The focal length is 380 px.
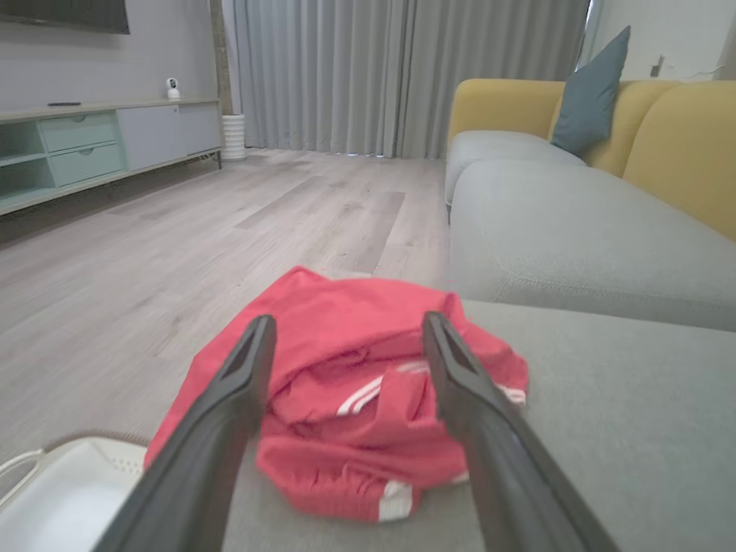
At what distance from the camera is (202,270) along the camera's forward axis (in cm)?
133.7

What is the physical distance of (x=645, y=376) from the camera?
345 mm

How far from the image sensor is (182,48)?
2.820 m

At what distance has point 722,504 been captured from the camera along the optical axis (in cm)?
23.1

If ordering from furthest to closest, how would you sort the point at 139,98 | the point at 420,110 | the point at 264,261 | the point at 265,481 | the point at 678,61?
the point at 420,110 > the point at 139,98 > the point at 678,61 > the point at 264,261 > the point at 265,481

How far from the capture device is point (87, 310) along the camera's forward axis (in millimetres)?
1063

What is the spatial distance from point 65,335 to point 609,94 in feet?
7.045

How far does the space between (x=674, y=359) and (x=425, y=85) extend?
3598 millimetres

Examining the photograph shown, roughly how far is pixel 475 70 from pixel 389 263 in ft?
8.939

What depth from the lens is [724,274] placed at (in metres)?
0.625

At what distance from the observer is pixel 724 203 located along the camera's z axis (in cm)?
91.8

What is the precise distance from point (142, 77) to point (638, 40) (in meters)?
3.077

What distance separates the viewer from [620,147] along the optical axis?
60.30 inches

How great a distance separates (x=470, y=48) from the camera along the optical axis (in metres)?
3.304

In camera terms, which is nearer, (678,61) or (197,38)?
(678,61)

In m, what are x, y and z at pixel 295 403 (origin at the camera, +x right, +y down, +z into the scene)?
(-0.047, 0.083, 0.238)

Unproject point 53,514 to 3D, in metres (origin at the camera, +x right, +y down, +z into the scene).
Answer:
(-0.422, 0.320, 0.447)

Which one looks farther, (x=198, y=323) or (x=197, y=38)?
(x=197, y=38)

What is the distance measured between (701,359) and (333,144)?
377.6cm

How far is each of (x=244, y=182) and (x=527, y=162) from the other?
182.8 cm

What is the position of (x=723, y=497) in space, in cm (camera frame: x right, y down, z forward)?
(23.1, 14.4, 23.5)

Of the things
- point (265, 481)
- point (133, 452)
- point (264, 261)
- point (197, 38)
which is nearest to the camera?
point (265, 481)
